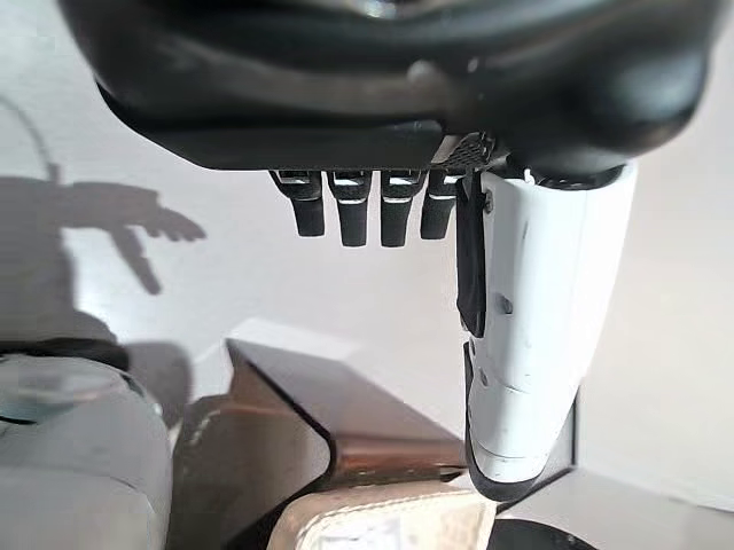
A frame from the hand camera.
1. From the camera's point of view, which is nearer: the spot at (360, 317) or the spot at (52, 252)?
The spot at (52, 252)
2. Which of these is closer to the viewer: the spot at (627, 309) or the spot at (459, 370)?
The spot at (459, 370)
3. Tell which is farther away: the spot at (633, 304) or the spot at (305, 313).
The spot at (633, 304)
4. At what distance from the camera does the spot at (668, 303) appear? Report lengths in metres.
1.296 metres
